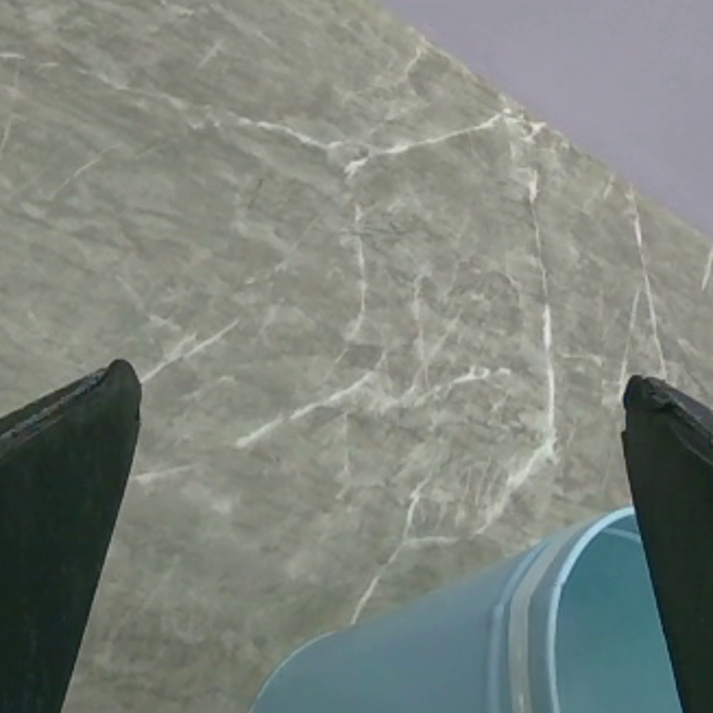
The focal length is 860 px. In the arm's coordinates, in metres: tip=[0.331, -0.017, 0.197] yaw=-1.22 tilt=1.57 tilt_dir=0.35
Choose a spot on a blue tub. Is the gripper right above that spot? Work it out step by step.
Blue tub: pixel (517, 687)
Where the gripper would land: (55, 646)
Offset right in the picture ≈ 0.067 m
Offset up in the picture ≈ -0.030 m
Picture right, in the arm's axes = (cos(yaw), sin(yaw)) = (cos(-1.22), sin(-1.22)) = (0.344, -0.939)
Picture up, in the arm's axes = (-sin(yaw), cos(yaw)) = (0.939, 0.344)
Move = offset right · picture right + offset up · picture up = 0.067 · (0.344, -0.939) + (-0.030) · (0.939, 0.344) = (-0.005, -0.073) m
Goal = tip + move = (0.331, -0.017) + (-0.005, -0.073) = (0.326, -0.090) m
Distance to move = √((-0.005)² + (-0.073)²) = 0.073 m
Lined up (within 0.02 m)? 0.073 ≥ 0.02, so no
